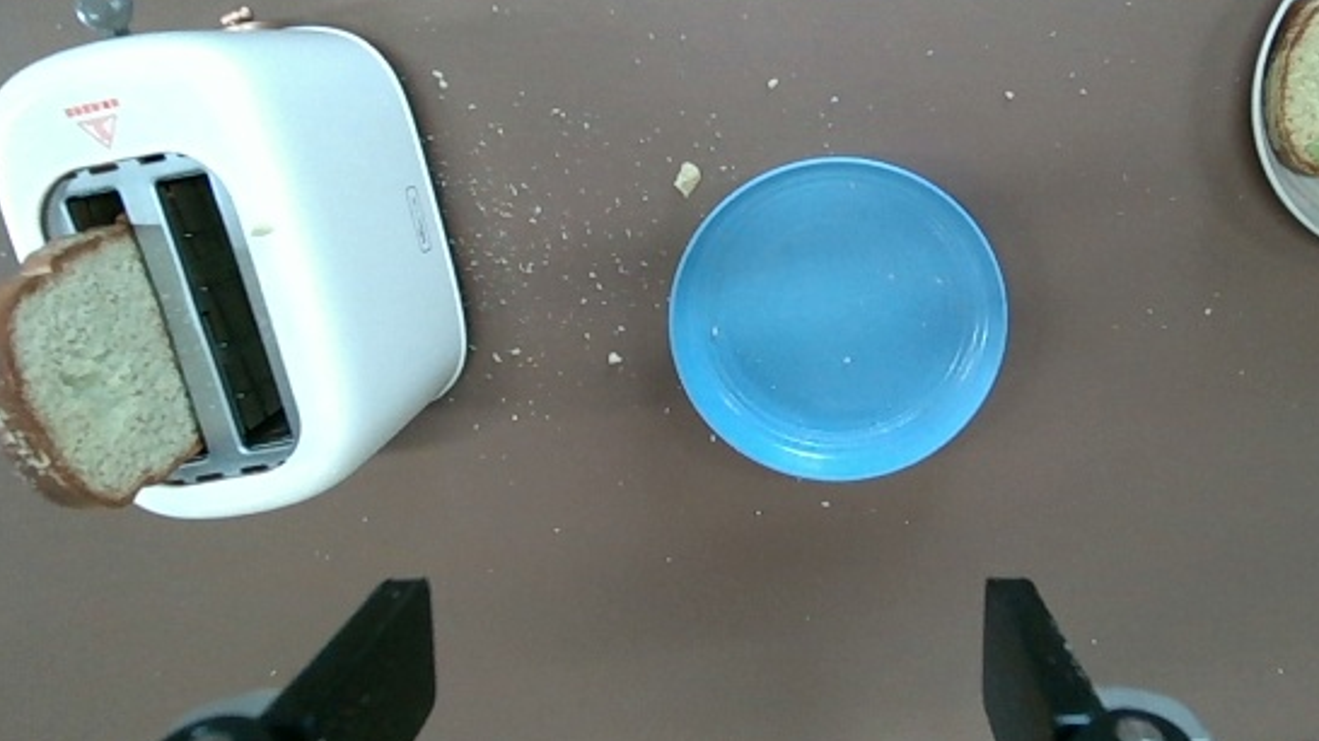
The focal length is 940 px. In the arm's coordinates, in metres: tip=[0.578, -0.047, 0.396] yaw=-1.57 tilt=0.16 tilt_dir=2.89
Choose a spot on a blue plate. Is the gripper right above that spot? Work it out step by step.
Blue plate: at (837, 329)
Spot straight below the gripper: (779, 193)
Gap right in the image ≈ 0.033 m
Gap up in the image ≈ -0.085 m
Image right, in the arm's axes = (cos(yaw), sin(yaw)) = (cos(-1.57), sin(-1.57)) = (0.001, -1.000)
Image up, in the arm's axes = (-sin(yaw), cos(yaw)) = (1.000, 0.001)
Move = gap right * image right + gap up * image up = 0.033 * (0.001, -1.000) + (-0.085) * (1.000, 0.001) = (-0.085, -0.033) m
Goal = tip + move = (0.578, -0.047) + (-0.085, -0.033) = (0.493, -0.080) m
Length of the move = sqrt((-0.085)^2 + (-0.033)^2) = 0.091 m
Lined up (within 0.02 m)? 0.091 >= 0.02, so no
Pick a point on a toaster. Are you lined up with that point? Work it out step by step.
Toaster: at (257, 150)
Spot straight below the gripper: (779, 193)
Gap right in the image ≈ -0.219 m
Gap up in the image ≈ 0.047 m
Image right, in the arm's axes = (cos(yaw), sin(yaw)) = (cos(-1.57), sin(-1.57)) = (0.001, -1.000)
Image up, in the arm's axes = (-sin(yaw), cos(yaw)) = (1.000, 0.001)
Move = gap right * image right + gap up * image up = -0.219 * (0.001, -1.000) + 0.047 * (1.000, 0.001) = (0.047, 0.219) m
Goal = tip + move = (0.578, -0.047) + (0.047, 0.219) = (0.625, 0.172) m
Length of the move = sqrt(0.047^2 + 0.219^2) = 0.224 m
Lined up (within 0.02 m)? 0.224 >= 0.02, so no
